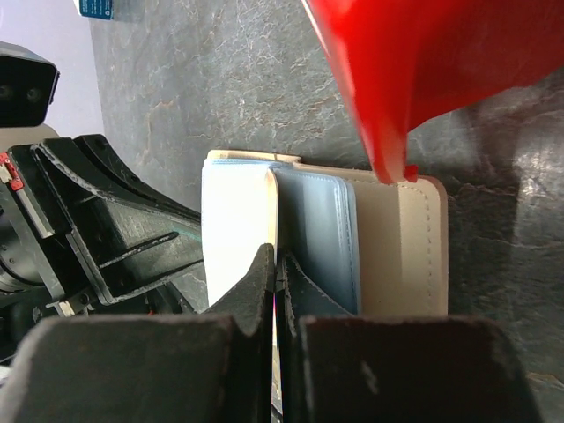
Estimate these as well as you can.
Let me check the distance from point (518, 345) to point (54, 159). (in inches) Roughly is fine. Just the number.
9

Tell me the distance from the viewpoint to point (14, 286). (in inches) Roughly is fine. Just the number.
9

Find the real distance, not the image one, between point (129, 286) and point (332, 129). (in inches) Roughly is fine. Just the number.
6

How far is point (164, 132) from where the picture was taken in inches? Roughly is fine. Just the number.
12

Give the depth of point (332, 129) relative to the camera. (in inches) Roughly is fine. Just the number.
5

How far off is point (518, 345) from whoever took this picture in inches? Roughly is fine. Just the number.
4

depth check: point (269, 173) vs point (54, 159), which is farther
point (54, 159)

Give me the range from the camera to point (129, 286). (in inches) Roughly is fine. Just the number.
8

